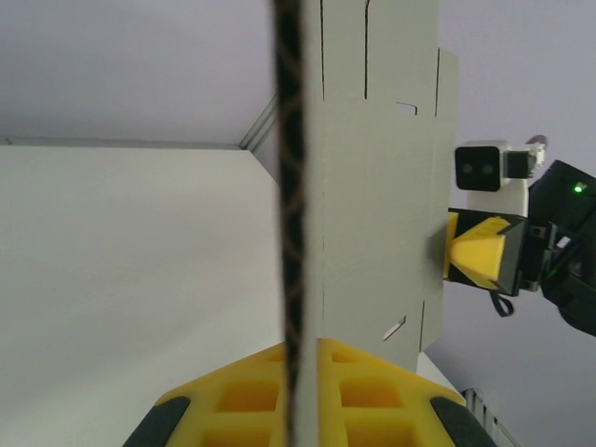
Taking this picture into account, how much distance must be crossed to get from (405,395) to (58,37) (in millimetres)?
521

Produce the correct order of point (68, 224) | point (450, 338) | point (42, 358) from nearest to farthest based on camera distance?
point (42, 358) → point (68, 224) → point (450, 338)

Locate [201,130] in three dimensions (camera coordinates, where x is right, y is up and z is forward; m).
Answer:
(-0.189, 0.187, 0.734)

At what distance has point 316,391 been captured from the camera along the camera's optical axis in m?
0.07

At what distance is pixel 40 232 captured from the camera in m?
0.39

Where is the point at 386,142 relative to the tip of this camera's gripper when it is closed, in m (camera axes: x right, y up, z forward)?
(0.040, 0.072, 0.073)

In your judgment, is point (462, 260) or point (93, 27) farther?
point (93, 27)

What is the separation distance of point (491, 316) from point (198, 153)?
655mm

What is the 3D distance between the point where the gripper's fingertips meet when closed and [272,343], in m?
0.42

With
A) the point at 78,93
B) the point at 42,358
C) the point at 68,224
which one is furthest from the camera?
the point at 78,93

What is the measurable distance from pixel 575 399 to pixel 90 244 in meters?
0.85

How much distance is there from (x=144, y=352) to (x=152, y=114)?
1.320ft

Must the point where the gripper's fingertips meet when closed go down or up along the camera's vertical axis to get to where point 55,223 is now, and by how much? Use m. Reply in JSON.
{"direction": "up", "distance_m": 0.034}

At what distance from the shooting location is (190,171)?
0.65m

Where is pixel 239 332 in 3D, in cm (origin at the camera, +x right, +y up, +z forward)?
(-7.2, -14.1, 47.2)

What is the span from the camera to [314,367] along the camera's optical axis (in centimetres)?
7.4

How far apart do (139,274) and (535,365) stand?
72.6 centimetres

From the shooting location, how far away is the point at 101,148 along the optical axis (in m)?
0.54

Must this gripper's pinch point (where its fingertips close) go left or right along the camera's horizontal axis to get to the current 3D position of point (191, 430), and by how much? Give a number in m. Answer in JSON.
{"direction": "left", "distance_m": 0.018}

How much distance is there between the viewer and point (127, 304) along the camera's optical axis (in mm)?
395

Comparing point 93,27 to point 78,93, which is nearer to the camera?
point 93,27

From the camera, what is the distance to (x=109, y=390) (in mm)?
326

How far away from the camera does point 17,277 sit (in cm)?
33.9

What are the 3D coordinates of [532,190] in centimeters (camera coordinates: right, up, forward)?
(21.7, 3.0, 33.2)

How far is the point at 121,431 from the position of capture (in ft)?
1.02

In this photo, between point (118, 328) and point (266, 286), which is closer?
point (118, 328)

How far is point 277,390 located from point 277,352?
13mm
